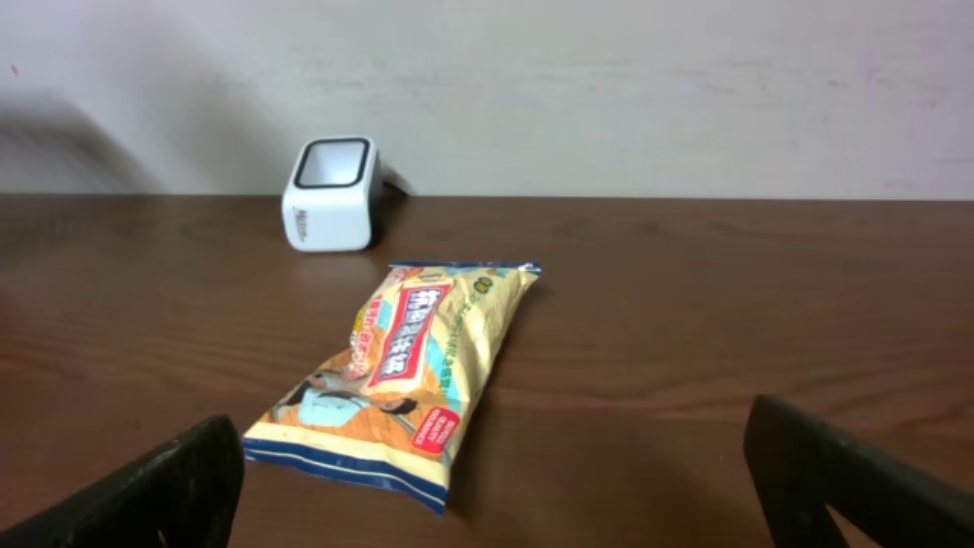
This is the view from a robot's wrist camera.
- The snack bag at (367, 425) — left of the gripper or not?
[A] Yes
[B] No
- A
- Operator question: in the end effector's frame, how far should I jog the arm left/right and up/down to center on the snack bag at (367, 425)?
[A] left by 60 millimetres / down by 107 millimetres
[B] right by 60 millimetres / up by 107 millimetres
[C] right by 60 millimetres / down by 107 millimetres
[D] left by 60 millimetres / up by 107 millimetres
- A
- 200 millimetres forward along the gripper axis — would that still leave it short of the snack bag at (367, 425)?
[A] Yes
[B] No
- B
